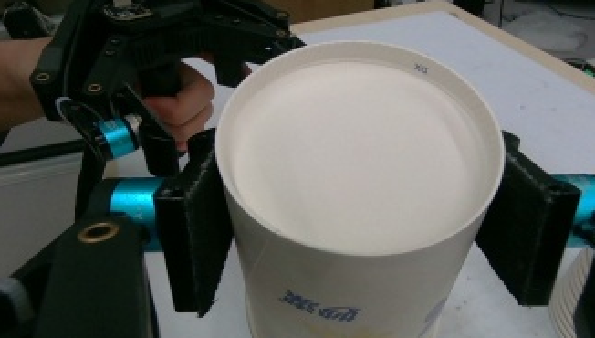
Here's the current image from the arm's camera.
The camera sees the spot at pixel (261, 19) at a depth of 0.225 m.
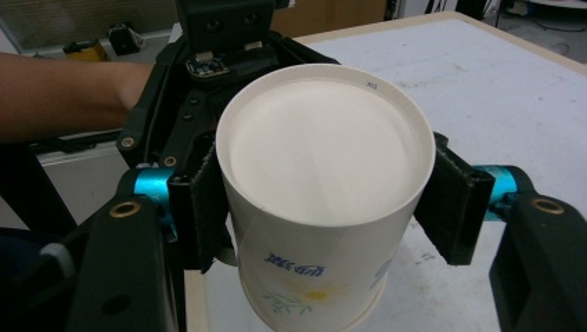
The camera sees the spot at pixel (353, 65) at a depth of 0.449 m.
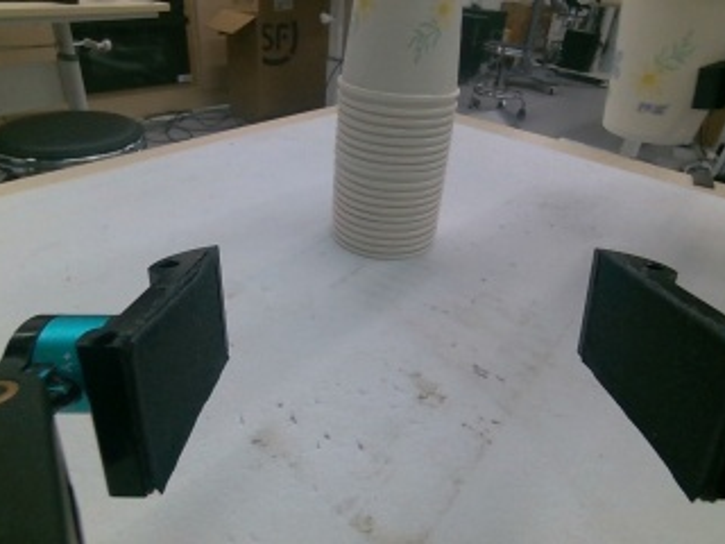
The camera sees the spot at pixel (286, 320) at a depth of 0.257 m.
